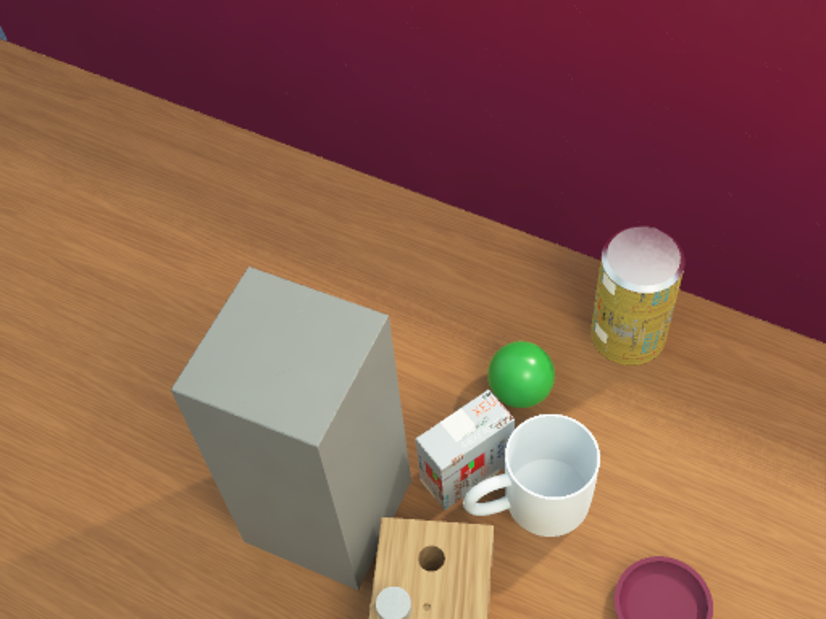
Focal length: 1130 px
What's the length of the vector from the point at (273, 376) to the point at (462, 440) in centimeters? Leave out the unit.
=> 21.5
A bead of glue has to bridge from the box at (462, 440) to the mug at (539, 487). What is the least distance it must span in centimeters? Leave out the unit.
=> 0.6
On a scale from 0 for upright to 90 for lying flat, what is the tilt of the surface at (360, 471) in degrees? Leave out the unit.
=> 0
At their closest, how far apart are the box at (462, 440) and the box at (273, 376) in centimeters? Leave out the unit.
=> 0.7
